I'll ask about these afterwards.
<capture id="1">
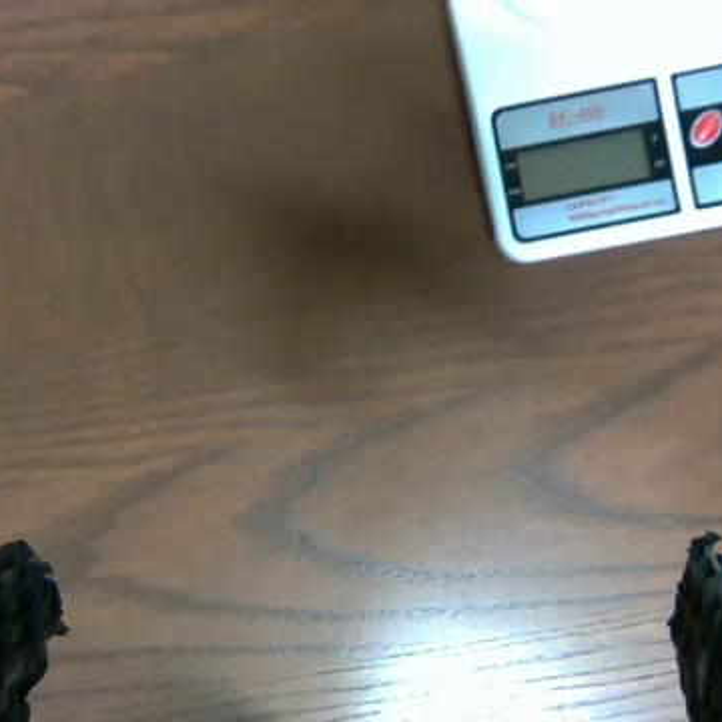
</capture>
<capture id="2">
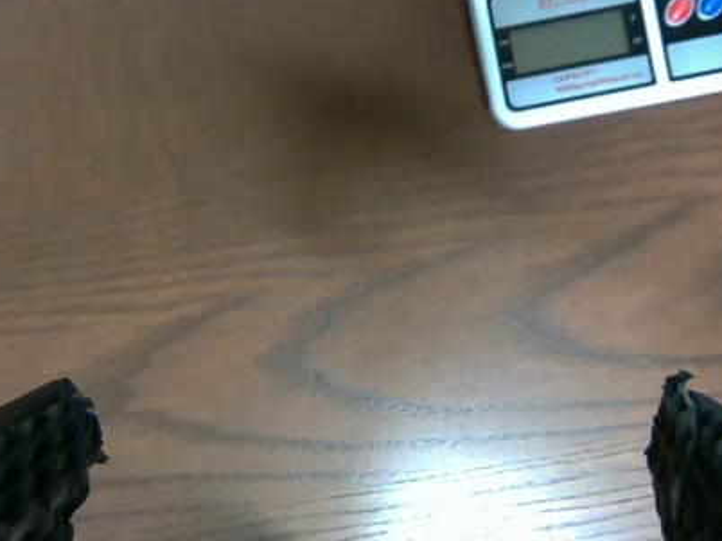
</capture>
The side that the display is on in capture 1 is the right.
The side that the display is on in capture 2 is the right.
